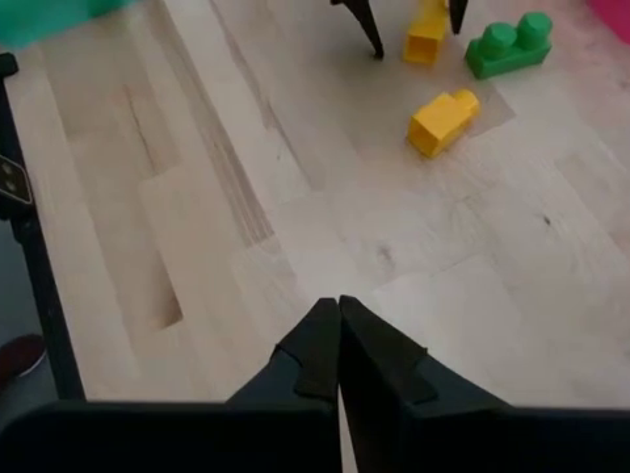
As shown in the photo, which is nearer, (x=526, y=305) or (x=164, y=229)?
(x=526, y=305)

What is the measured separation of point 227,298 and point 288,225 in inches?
3.05

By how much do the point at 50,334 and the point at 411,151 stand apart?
338mm

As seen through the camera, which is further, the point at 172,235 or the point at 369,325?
the point at 172,235

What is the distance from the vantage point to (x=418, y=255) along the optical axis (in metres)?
0.339

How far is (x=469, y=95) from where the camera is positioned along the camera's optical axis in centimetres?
35.4

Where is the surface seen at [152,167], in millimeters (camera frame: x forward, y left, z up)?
(381, 148, 63)

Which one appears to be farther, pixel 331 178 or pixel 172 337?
pixel 331 178

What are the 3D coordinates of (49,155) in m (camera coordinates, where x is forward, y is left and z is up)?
(0.392, 0.253, 0.077)

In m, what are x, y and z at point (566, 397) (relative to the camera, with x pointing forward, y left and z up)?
(0.299, -0.175, -0.112)

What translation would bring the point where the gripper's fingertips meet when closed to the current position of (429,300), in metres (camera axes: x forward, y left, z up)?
(0.218, -0.081, -0.029)

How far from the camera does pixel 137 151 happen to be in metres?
0.388

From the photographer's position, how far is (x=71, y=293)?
346mm

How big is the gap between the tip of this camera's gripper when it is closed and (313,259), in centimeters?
23.4

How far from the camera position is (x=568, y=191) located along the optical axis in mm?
350

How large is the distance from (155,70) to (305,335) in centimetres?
41.6

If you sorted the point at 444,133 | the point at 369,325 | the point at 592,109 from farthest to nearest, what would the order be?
the point at 592,109 > the point at 444,133 > the point at 369,325

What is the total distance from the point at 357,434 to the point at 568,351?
11.41 inches

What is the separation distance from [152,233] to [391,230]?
20.2cm

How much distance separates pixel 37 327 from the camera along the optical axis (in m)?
1.180

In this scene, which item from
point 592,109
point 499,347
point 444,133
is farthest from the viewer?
point 592,109

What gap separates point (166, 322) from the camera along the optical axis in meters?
0.333

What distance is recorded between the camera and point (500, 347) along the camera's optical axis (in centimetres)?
31.3

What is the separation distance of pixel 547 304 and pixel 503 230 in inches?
2.51

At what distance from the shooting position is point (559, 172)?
0.356 m

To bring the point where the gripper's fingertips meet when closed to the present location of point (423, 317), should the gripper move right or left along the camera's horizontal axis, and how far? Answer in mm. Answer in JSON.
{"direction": "right", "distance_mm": 75}

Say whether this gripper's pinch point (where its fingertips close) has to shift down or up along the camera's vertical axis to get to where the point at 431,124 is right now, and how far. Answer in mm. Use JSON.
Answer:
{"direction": "up", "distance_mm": 109}
